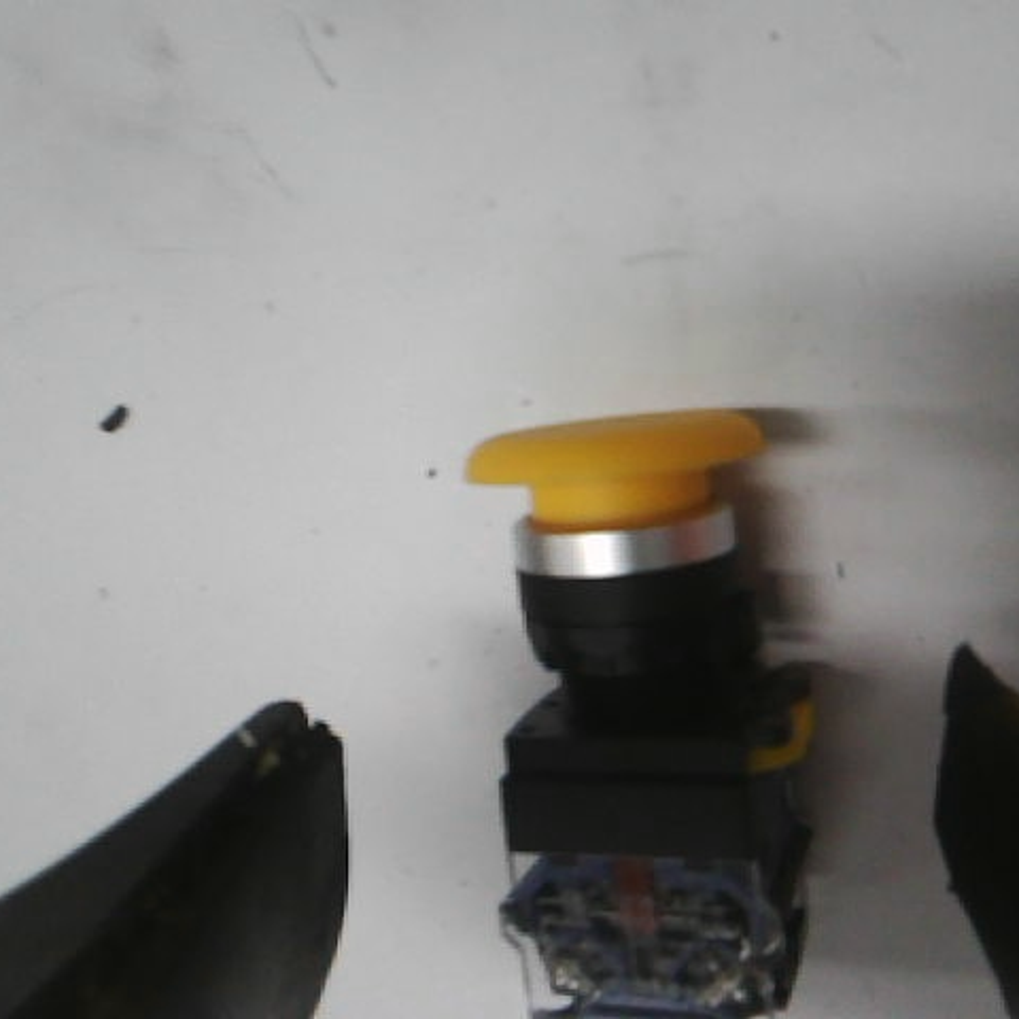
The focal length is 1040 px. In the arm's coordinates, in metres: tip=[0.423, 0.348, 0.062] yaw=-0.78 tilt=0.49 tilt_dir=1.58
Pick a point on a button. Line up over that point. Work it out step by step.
Button: pixel (644, 701)
Where the gripper would land: (674, 744)
Error right in the picture ~ -0.004 m
Error up in the picture ~ 0.004 m
Picture right, in the arm's axes = (cos(yaw), sin(yaw)) = (cos(-0.78), sin(-0.78)) = (0.711, -0.703)
Picture up, in the arm's axes = (-sin(yaw), cos(yaw)) = (0.703, 0.711)
Move = error right * picture right + error up * picture up = -0.004 * (0.711, -0.703) + 0.004 * (0.703, 0.711) = (0.000, 0.006) m
New position = tip + move = (0.423, 0.348) + (0.000, 0.006) = (0.423, 0.354) m
Distance to move = sqrt(0.000**2 + 0.006**2) = 0.006 m
Lined up to begin with (within 0.02 m)? 0.006 < 0.02, so yes
